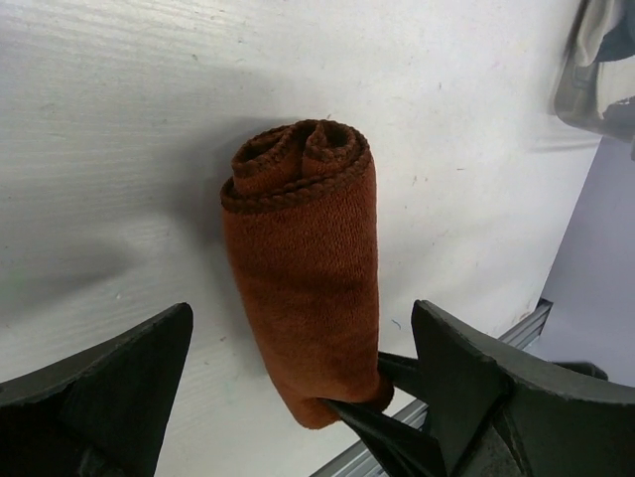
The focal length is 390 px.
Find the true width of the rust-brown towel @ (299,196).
~5.9 cm
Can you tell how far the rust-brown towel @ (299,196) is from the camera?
~13.5 cm
